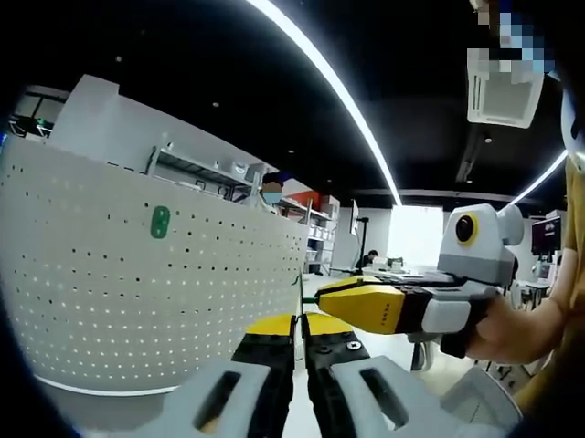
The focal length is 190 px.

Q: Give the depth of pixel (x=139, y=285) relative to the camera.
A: 0.19 m
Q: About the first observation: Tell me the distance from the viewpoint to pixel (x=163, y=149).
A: 1.66 m
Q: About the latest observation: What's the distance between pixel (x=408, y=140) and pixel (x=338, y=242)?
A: 3.55 m
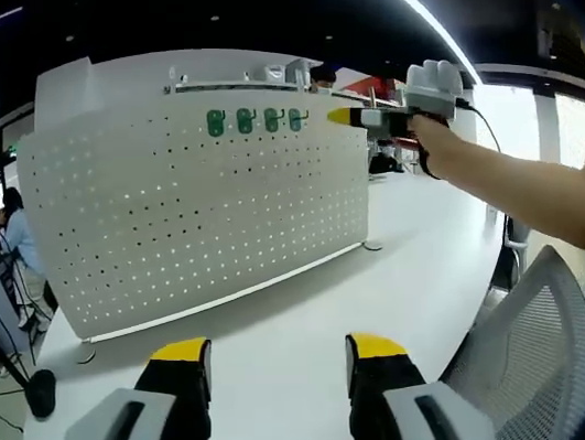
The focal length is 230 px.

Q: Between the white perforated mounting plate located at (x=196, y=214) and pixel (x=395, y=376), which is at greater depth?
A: the white perforated mounting plate located at (x=196, y=214)
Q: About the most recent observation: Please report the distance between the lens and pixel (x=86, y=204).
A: 0.24 m
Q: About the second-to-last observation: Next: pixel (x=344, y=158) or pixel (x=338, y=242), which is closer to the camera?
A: pixel (x=344, y=158)
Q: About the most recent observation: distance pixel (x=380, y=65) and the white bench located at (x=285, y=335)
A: 4.78 m
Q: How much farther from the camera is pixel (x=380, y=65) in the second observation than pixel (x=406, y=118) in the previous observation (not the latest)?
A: 1.49 m
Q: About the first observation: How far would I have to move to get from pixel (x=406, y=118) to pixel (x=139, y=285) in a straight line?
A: 2.93 m
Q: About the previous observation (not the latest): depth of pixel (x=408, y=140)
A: 2.49 m
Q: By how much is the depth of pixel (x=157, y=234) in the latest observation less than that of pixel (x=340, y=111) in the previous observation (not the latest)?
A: 1.91 m
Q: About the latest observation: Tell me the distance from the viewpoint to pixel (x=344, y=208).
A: 0.54 m
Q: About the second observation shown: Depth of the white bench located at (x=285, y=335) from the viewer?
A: 0.32 m
